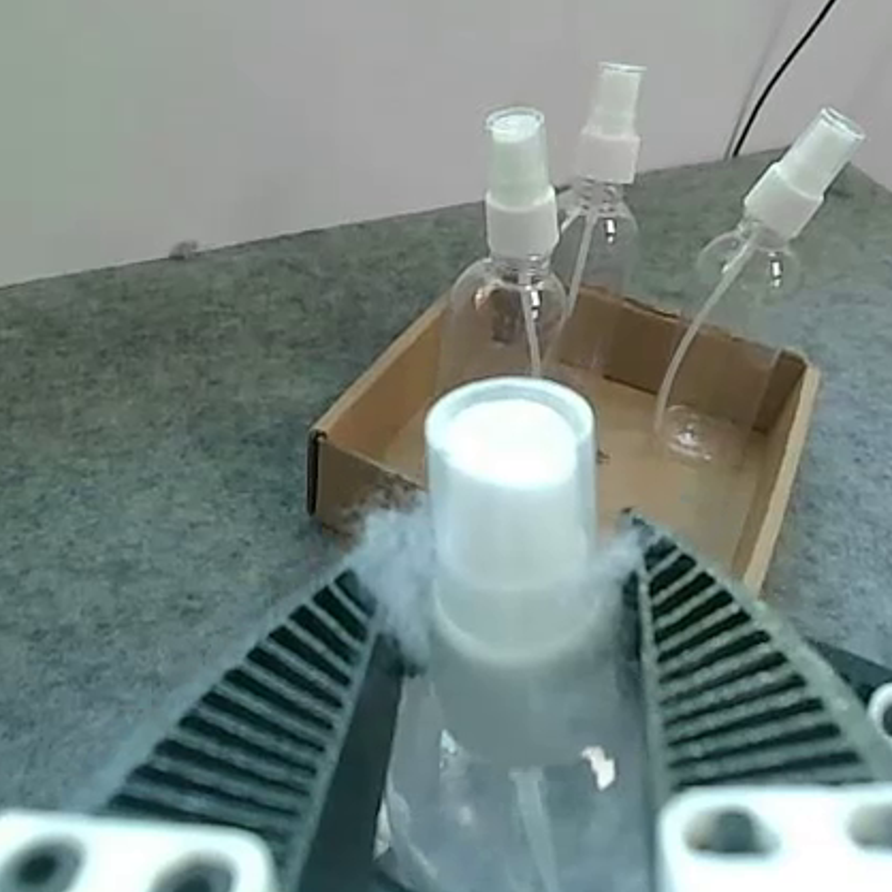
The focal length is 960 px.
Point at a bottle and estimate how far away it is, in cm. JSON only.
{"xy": [747, 265], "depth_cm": 35.6}
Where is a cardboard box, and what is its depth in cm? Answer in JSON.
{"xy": [724, 506], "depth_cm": 38.0}
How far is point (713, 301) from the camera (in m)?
0.381
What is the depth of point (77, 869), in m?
0.075
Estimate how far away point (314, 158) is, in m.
0.488
